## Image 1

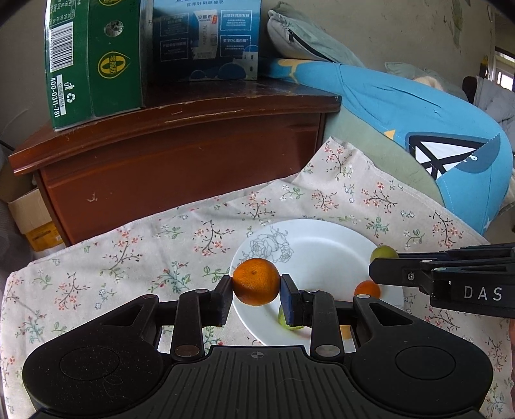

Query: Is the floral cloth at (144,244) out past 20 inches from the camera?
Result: no
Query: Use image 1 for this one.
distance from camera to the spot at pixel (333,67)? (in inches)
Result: 13.6
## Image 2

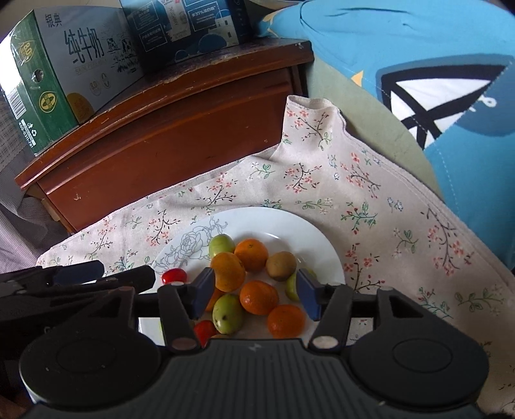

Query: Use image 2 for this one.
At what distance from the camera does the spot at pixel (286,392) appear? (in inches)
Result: 1.6
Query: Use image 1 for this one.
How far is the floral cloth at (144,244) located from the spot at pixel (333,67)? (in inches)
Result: 16.3
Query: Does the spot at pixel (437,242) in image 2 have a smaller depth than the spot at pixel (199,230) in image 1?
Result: yes
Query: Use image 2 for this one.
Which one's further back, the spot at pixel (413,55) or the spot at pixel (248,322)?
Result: spot at pixel (248,322)
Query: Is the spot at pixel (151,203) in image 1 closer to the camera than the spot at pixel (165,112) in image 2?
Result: no
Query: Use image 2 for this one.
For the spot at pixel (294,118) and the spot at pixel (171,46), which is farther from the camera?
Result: spot at pixel (171,46)
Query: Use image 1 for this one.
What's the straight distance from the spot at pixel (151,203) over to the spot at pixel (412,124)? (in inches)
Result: 14.8
